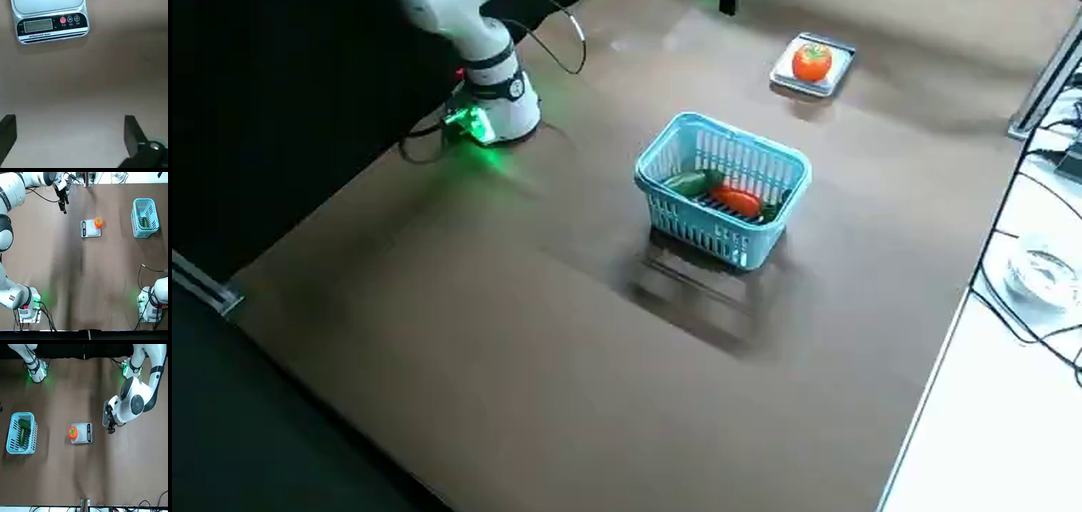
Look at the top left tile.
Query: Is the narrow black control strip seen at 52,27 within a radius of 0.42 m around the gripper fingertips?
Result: yes
